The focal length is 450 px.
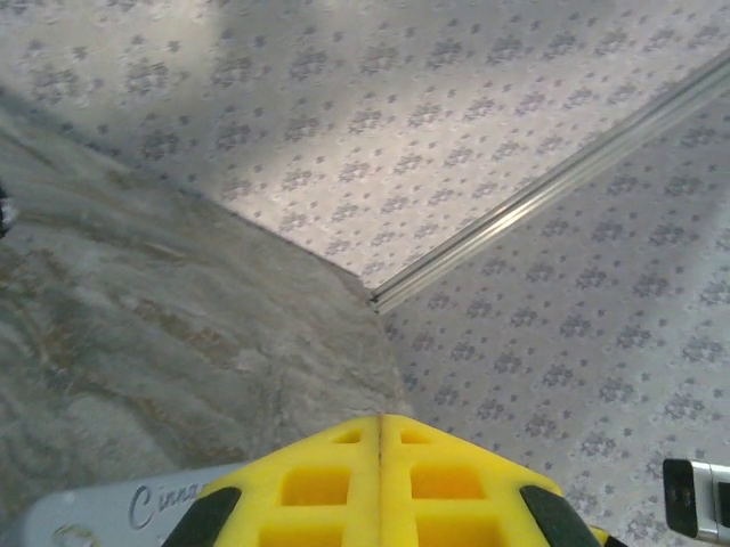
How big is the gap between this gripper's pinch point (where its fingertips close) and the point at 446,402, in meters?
0.773

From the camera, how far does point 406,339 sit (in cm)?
91.7

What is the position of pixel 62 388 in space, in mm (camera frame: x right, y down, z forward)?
(-226, 83, 324)

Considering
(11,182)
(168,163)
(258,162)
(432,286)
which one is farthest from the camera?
(432,286)

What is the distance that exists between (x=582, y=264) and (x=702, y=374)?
9.29 inches

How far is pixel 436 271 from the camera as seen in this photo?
917 millimetres

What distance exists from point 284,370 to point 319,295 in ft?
0.650

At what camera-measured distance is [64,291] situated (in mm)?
368

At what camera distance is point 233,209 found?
0.653 metres

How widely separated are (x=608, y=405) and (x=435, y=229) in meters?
0.414

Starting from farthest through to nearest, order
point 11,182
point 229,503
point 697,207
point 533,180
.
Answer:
1. point 533,180
2. point 697,207
3. point 11,182
4. point 229,503

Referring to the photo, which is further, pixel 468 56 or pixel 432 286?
pixel 432 286

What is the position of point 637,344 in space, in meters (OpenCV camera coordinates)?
(0.411, 0.109, 0.685)

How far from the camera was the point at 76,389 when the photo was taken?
1.094ft

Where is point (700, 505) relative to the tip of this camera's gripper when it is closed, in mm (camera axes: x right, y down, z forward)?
(179, 91, 149)

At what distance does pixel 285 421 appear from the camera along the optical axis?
19.50 inches

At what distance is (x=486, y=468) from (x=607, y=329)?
0.744m

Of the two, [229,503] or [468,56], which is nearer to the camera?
[229,503]

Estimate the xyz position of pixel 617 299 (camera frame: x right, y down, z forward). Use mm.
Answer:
(400, 40, 720)

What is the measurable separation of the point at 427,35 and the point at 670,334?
55.2 centimetres

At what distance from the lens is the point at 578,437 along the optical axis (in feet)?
2.262

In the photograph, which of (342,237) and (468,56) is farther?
(342,237)

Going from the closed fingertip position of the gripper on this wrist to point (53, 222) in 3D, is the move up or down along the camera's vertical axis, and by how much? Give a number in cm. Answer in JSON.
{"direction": "up", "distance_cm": 8.1}

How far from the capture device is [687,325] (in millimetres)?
657

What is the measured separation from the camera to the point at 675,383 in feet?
2.108

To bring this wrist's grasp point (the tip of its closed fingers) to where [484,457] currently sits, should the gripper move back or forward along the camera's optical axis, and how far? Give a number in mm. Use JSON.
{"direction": "back", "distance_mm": 22}

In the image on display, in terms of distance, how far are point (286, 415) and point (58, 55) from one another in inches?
16.99
